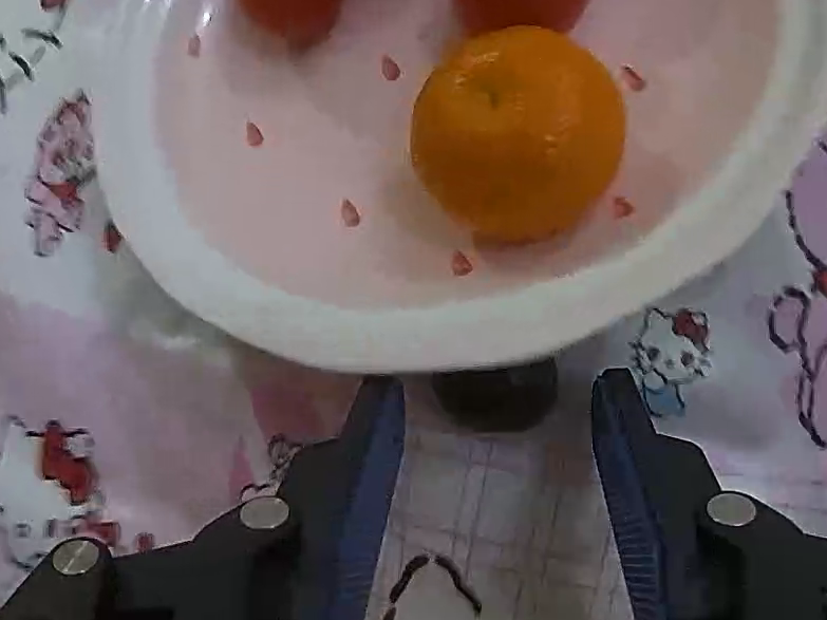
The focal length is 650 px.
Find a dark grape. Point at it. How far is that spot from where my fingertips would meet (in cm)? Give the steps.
Where the fingertips would meet: pixel (504, 405), depth ≈ 12.9 cm
Dark grape: pixel (492, 396), depth ≈ 13.3 cm
Ahead = object depth - fingertip depth = 13.3 - 12.9 = 0.4 cm
Right of the fingertips ≈ -0.2 cm
Down from the fingertips ≈ -0.1 cm
Total distance = √(ahead² + right² + down²) = √(0.4² + (-0.2)² + (-0.1)²) = 0.5 cm
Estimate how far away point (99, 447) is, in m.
0.151
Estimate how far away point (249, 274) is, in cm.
13.8
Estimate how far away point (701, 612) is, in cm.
6.3
